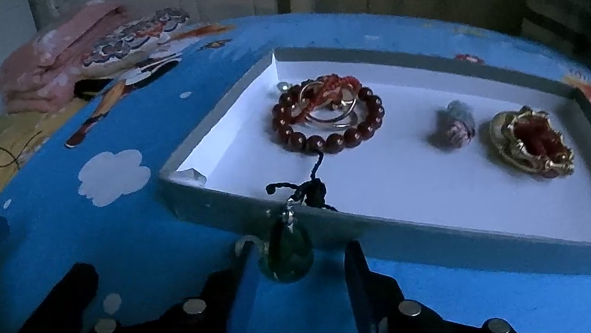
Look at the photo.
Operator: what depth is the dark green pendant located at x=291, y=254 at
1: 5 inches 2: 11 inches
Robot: 1
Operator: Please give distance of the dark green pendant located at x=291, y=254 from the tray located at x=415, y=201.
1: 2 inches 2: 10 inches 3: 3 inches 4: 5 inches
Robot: 3
